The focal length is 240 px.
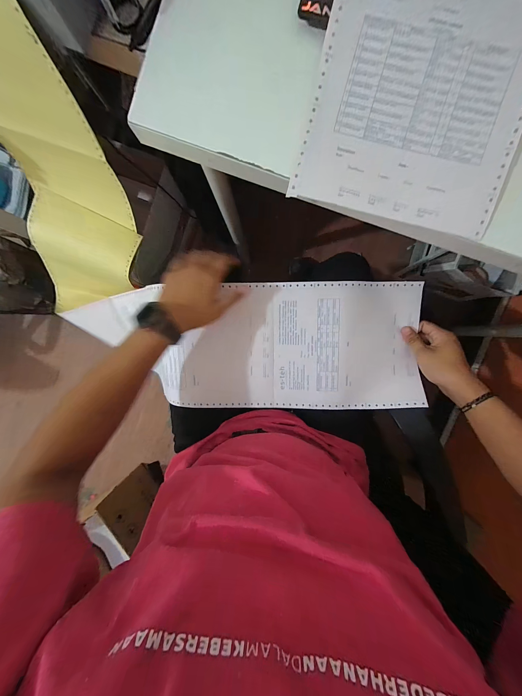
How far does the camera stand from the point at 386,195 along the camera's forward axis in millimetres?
294

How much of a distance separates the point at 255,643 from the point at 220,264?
41.7cm

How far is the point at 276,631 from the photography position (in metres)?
0.179

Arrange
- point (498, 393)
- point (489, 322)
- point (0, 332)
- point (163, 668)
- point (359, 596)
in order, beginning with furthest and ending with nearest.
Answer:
point (0, 332) → point (489, 322) → point (498, 393) → point (359, 596) → point (163, 668)

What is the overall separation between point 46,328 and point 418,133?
1.364 meters

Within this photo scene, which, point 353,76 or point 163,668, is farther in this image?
point 353,76

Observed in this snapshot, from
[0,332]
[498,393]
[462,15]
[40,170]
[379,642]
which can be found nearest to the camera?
[379,642]

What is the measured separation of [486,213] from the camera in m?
0.286

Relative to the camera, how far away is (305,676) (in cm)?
16.1

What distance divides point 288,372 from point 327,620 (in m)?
0.327

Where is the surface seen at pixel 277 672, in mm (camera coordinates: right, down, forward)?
(11, 217, 161)

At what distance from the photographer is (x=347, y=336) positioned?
1.488 ft

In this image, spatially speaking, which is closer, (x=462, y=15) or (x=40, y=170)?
(x=462, y=15)

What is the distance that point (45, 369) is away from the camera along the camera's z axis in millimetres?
1112

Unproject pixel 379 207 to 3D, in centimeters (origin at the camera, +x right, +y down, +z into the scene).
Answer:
(14.5, -17.3, 29.6)

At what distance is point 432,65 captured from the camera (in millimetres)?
273

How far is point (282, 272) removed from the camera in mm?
1203

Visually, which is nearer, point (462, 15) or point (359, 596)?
point (359, 596)

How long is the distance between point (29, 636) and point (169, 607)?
10.1 cm

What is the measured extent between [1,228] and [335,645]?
1.190m

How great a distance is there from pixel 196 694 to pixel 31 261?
3.791ft

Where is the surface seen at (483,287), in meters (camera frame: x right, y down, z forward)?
(0.709, -0.194, 0.769)

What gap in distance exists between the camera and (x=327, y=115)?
0.286 m
